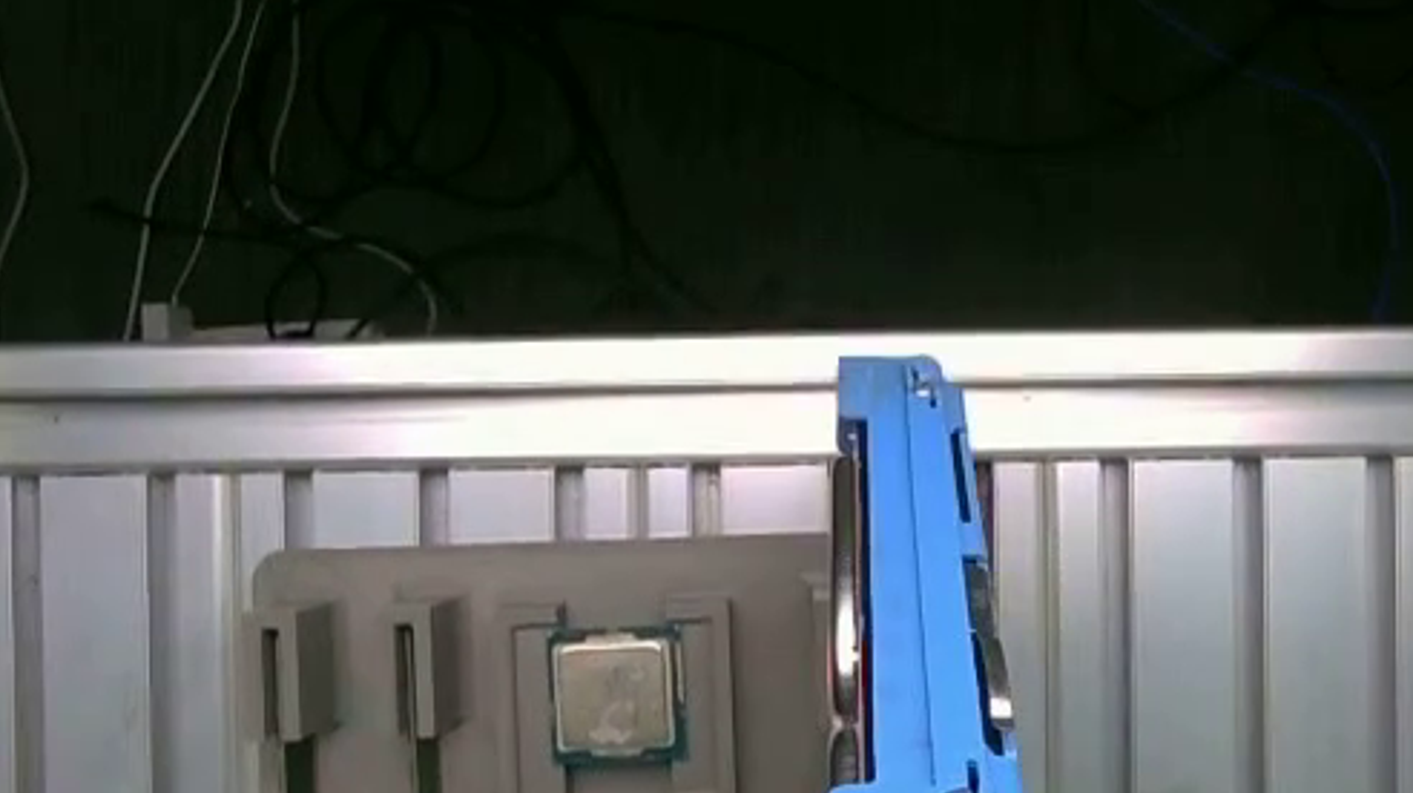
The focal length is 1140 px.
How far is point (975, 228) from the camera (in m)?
1.16
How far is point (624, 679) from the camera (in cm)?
31.3
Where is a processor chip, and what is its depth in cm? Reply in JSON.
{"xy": [613, 679], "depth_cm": 31.3}
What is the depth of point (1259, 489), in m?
0.34
